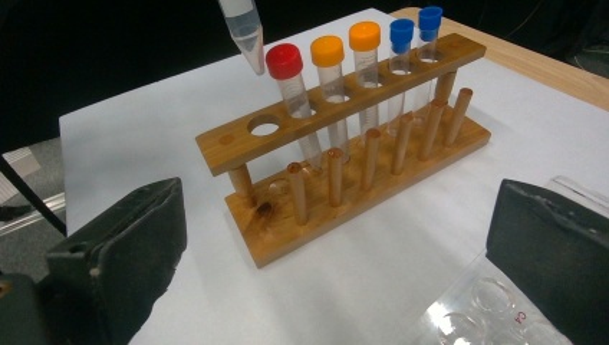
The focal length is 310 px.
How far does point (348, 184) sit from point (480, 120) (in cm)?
17.0

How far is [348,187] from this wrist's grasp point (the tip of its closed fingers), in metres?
0.148

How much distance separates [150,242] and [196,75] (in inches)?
16.49

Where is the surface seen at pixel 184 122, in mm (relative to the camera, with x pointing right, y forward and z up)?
(-141, 368, 58)

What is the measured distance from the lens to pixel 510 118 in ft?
1.045

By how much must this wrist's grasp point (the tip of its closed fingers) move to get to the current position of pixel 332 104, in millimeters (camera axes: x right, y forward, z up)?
(11, 108, 54)

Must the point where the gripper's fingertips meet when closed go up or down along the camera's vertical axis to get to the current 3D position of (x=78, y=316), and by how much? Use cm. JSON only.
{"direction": "down", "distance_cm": 2.0}

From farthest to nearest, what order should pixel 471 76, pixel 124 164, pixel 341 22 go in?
pixel 341 22, pixel 471 76, pixel 124 164

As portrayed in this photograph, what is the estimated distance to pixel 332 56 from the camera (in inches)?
7.63

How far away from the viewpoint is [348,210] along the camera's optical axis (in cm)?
24.3

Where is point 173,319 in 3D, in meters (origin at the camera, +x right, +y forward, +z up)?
(-0.090, 0.213, -0.101)

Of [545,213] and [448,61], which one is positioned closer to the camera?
[545,213]

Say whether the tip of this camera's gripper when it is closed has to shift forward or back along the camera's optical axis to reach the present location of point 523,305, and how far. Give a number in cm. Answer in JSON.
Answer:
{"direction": "forward", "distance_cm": 2.4}

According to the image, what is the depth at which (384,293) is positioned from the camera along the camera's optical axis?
213 millimetres

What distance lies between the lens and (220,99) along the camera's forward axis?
0.395 metres

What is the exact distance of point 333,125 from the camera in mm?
240

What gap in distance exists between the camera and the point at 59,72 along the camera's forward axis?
834 mm

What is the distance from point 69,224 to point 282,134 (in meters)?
0.222

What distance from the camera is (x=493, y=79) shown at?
36.7cm

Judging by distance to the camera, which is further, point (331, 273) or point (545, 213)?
point (331, 273)

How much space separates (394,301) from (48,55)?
1.011 metres

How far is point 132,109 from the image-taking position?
15.63 inches

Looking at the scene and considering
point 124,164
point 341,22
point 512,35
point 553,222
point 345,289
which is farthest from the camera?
point 512,35

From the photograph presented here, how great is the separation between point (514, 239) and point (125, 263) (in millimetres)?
88

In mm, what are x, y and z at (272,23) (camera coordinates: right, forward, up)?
(-109, 1068, 509)

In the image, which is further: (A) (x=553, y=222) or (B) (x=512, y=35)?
(B) (x=512, y=35)

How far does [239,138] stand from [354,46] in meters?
0.099
